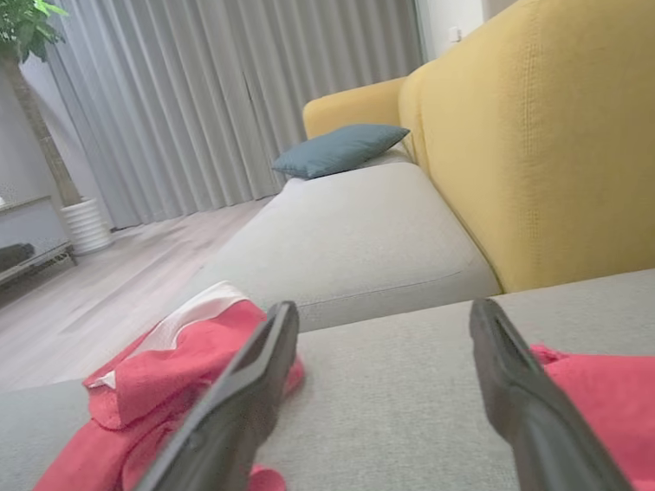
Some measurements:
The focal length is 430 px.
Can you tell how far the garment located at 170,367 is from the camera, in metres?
0.29 metres
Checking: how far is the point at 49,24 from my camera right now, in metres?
3.32 metres
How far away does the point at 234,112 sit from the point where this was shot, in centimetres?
375 centimetres
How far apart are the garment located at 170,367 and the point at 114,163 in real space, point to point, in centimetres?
414 centimetres
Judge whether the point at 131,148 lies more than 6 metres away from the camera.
no
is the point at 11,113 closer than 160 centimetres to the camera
no
